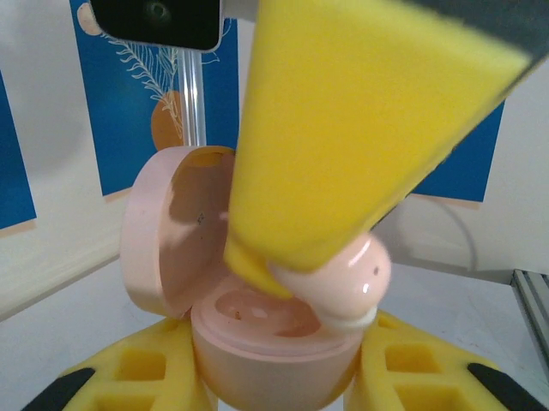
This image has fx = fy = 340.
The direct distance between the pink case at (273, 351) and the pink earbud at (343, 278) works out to 2.2 cm.
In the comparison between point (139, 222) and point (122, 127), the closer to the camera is point (139, 222).
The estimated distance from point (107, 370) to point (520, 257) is 76.1 cm.
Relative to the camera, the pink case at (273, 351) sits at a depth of 6.0 cm.
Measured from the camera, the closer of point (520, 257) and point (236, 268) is point (236, 268).
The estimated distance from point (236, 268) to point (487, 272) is 75.4 cm.
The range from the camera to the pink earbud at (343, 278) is 4.9 cm.
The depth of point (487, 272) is 66.6 cm.
